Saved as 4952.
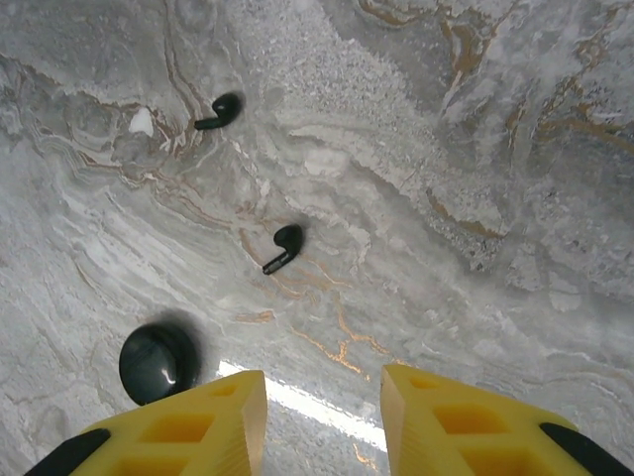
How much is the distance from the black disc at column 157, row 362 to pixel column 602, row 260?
The segment joining the black disc at column 157, row 362 and pixel column 602, row 260 has a length of 8.7 in.

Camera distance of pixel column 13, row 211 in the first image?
Measured from the camera, pixel column 13, row 211 in the first image is 11.6 in away.

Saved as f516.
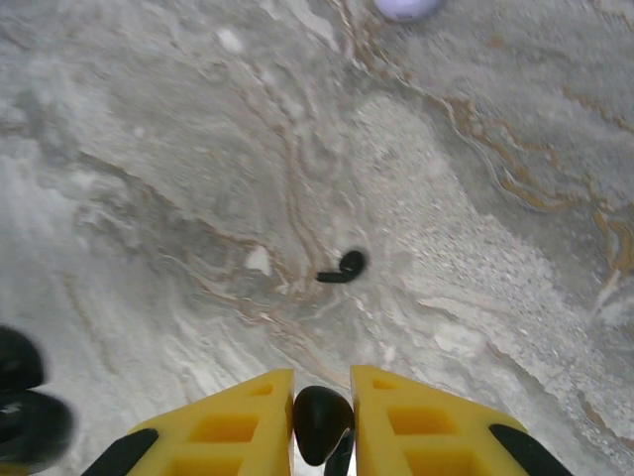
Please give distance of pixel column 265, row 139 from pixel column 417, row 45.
The real-world distance between pixel column 265, row 139 and pixel column 417, row 45 is approximately 4.6 in.

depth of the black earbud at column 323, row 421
The camera sees the black earbud at column 323, row 421 at a depth of 3.4 in.

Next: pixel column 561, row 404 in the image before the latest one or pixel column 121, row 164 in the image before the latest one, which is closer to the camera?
Of pixel column 561, row 404 in the image before the latest one and pixel column 121, row 164 in the image before the latest one, the camera is closer to pixel column 561, row 404 in the image before the latest one.

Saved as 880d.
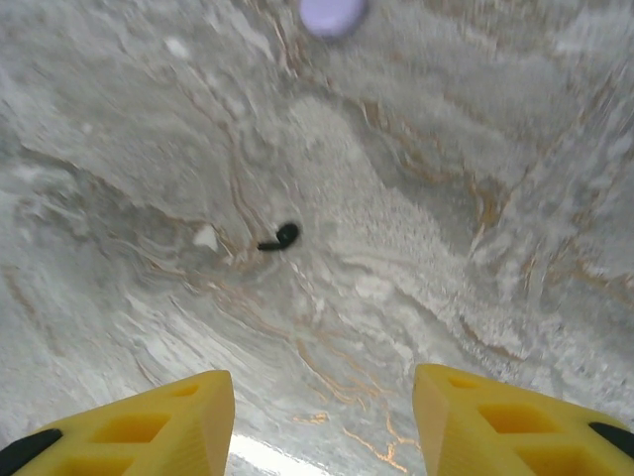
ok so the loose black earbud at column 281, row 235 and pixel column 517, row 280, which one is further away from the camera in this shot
Out of the loose black earbud at column 281, row 235 and pixel column 517, row 280, the one further from the camera is the loose black earbud at column 281, row 235.

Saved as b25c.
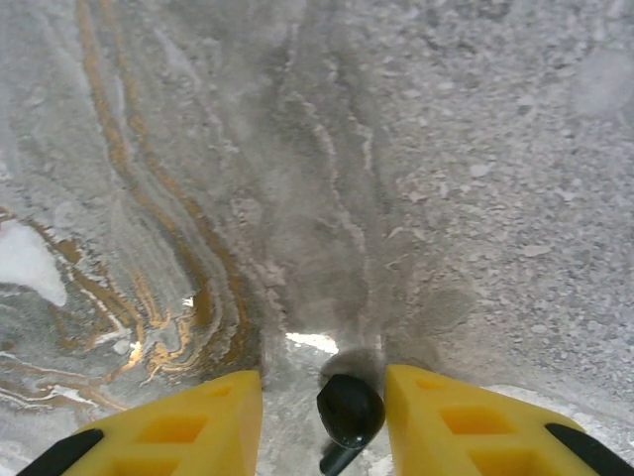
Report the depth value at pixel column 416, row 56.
Pixel column 416, row 56 sits 2.8 in from the camera.

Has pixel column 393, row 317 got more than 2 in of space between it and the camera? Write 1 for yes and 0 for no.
1

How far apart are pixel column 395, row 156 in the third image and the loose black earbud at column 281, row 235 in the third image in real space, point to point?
The distance of pixel column 395, row 156 in the third image from the loose black earbud at column 281, row 235 in the third image is about 3.7 in.

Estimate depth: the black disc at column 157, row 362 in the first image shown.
The camera sees the black disc at column 157, row 362 in the first image shown at a depth of 8.4 in.

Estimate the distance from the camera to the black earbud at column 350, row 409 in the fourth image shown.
The camera sees the black earbud at column 350, row 409 in the fourth image shown at a depth of 3.6 in.

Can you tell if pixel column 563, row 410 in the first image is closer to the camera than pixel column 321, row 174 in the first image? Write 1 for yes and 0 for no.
1

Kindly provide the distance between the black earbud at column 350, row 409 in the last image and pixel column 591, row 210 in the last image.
A straight line from the black earbud at column 350, row 409 in the last image to pixel column 591, row 210 in the last image would be 2.7 in long.

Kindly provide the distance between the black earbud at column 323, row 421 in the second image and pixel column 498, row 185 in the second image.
The real-world distance between the black earbud at column 323, row 421 in the second image and pixel column 498, row 185 in the second image is approximately 6.3 in.

